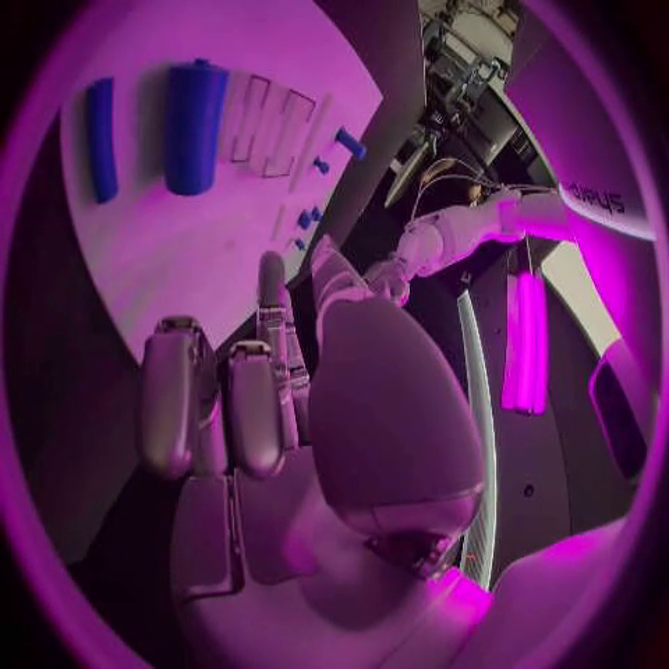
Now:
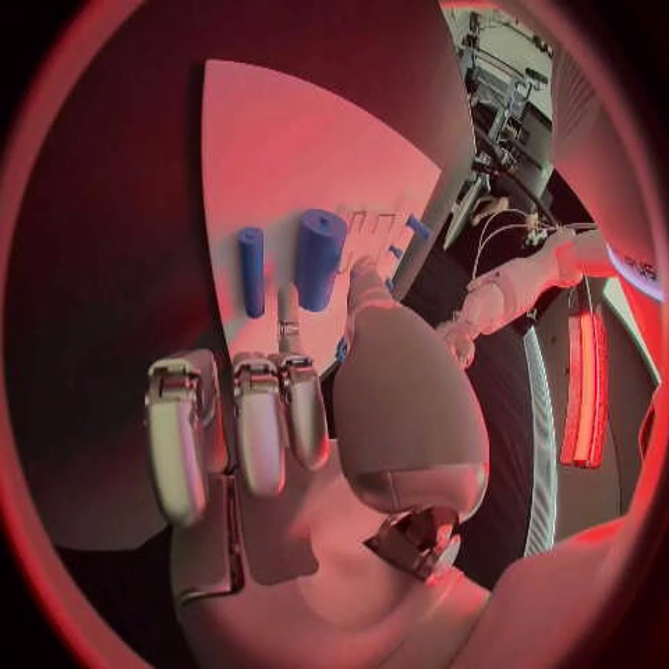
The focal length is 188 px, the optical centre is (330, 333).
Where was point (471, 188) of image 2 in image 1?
[416, 152]
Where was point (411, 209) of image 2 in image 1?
[344, 121]
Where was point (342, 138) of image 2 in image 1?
out of view
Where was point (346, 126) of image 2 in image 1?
out of view
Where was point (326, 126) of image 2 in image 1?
out of view
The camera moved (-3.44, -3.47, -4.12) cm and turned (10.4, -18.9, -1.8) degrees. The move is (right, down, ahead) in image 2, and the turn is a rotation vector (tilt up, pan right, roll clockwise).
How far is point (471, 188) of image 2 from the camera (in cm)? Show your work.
Same point in image 1: (416, 152)
Lens distortion: too large to triangulate
Depth: about 112.9 cm
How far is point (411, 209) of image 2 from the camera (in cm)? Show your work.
Same point in image 1: (344, 121)
Lens distortion: too large to triangulate
Depth: about 26.2 cm
